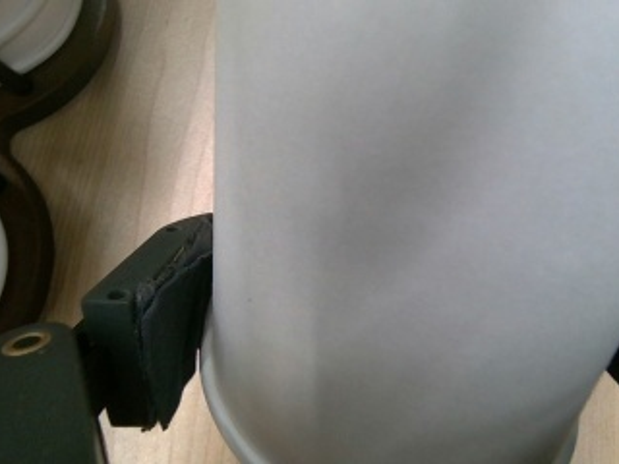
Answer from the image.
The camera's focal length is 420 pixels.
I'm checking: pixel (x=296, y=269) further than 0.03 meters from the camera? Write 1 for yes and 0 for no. 1
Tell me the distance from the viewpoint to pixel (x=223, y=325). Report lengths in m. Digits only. 0.073
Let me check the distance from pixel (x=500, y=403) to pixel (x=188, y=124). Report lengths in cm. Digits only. 15.2
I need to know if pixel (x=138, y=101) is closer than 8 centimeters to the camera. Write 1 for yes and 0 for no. 0
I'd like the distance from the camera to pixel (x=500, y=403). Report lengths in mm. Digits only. 58
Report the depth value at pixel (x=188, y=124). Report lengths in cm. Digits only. 17.1
